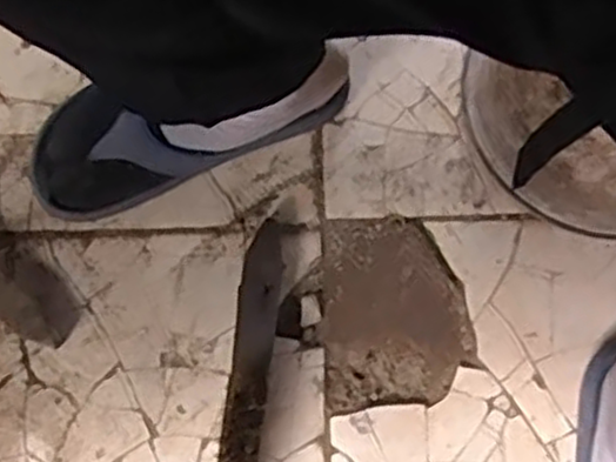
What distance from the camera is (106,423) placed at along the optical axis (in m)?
0.646

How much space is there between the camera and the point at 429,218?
673 millimetres

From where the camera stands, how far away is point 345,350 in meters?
0.666

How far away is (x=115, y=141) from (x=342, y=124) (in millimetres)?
179

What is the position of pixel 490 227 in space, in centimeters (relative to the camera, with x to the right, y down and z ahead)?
(14.0, -0.3, 66.8)

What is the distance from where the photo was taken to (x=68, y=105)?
666 millimetres

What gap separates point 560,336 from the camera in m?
0.655

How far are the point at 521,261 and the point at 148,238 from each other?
28.9cm

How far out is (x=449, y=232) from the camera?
0.670 meters

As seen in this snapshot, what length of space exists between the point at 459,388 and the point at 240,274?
18.8 centimetres

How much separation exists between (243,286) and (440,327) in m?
0.154

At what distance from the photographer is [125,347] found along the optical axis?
0.657 meters

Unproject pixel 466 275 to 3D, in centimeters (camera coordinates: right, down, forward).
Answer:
(12.1, 3.4, 66.2)

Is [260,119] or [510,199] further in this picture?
[510,199]

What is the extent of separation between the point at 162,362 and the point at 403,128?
0.262m

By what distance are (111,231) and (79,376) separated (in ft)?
0.378

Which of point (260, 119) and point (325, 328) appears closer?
point (260, 119)

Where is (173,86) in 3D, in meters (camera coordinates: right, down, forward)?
(-0.076, -0.081, 0.483)

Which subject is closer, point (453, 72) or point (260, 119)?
point (260, 119)

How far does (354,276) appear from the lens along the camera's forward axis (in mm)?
675

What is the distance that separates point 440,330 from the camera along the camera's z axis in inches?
26.18
